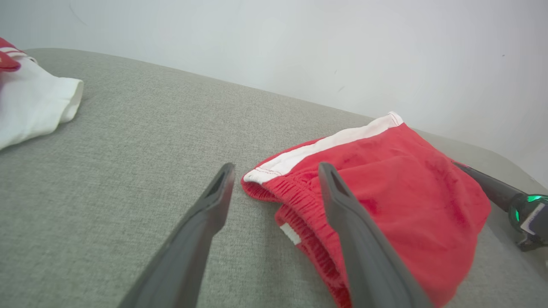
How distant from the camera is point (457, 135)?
655 mm

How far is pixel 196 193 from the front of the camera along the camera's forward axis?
0.513ft

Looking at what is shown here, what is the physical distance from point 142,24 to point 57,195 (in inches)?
17.14

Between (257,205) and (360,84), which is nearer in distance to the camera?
(257,205)

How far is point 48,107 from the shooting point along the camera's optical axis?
0.160 m

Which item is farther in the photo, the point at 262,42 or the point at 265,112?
the point at 262,42

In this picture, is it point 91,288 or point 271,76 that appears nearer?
point 91,288

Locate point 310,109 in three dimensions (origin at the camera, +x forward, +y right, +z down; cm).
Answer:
(34.5, 5.9, -9.1)

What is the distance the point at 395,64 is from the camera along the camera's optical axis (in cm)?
50.5

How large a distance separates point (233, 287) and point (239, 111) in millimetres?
201

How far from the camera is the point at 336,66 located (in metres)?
0.498

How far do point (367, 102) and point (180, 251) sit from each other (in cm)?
60.5

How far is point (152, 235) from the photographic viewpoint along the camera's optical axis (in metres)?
0.128

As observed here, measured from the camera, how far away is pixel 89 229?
12.1 centimetres

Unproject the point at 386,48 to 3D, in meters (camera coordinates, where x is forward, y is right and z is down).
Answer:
(0.481, 0.267, -0.276)

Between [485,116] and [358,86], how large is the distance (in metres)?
0.461

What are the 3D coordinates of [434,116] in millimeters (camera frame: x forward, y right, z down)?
(605, 480, -142)

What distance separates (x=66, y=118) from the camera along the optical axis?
0.172m

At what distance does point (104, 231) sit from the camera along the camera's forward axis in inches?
4.82

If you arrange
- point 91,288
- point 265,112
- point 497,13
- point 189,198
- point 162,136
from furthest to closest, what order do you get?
1. point 497,13
2. point 265,112
3. point 162,136
4. point 189,198
5. point 91,288

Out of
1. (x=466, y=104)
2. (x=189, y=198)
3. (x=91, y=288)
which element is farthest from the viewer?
(x=466, y=104)

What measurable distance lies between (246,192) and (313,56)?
0.429 metres

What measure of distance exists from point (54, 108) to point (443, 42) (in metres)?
0.721
